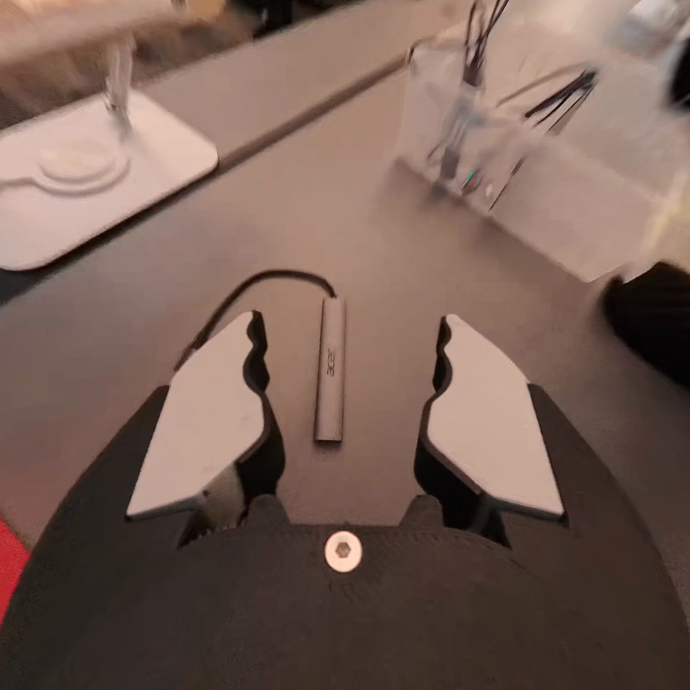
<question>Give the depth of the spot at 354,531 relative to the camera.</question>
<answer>That's 54 millimeters.</answer>
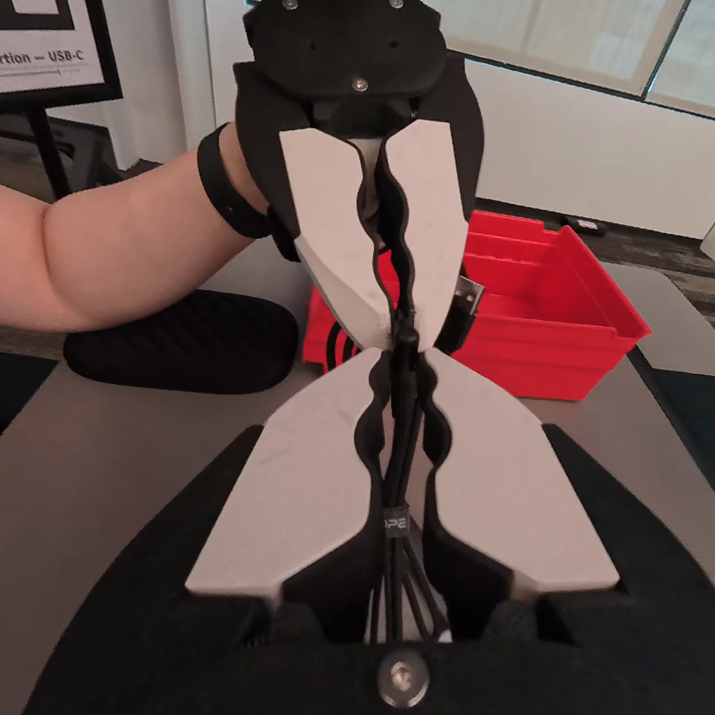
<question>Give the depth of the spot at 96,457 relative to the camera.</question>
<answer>That's 327 millimeters.</answer>
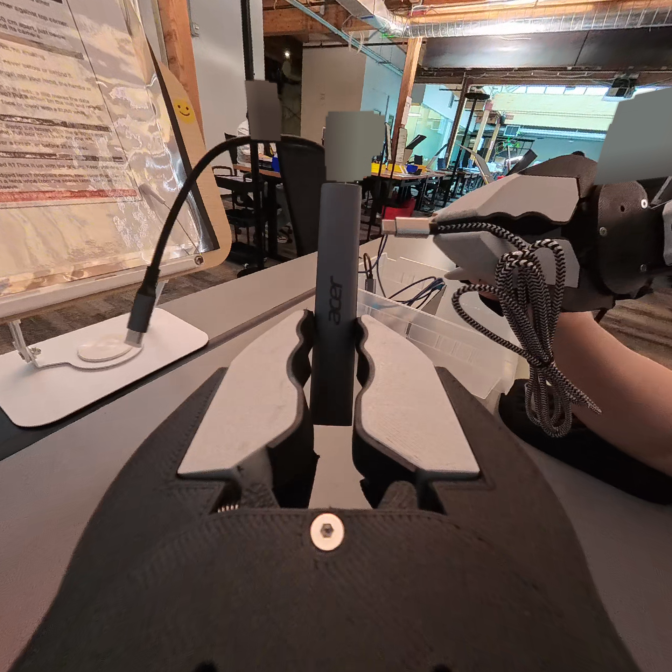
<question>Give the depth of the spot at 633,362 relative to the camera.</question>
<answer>That's 280 millimeters.</answer>
